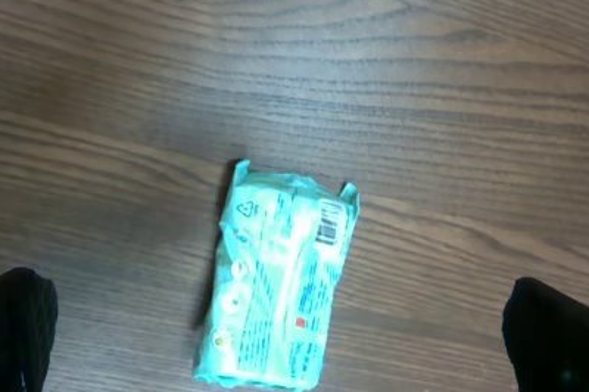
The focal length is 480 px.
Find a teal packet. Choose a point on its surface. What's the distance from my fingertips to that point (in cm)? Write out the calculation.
Where the fingertips would meet: pixel (271, 298), depth ≈ 9.5 cm
Teal packet: pixel (289, 221), depth ≈ 26.8 cm
Ahead = object depth - fingertip depth = 26.8 - 9.5 = 17.3 cm
Right of the fingertips ≈ 0.8 cm
Down from the fingertips ≈ 1.8 cm
Straight-line distance = √(ahead² + right² + down²) = √(17.3² + 0.8² + 1.8²) = 17.4 cm
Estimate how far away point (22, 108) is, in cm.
26.1
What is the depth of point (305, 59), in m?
0.287
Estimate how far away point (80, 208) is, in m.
0.271
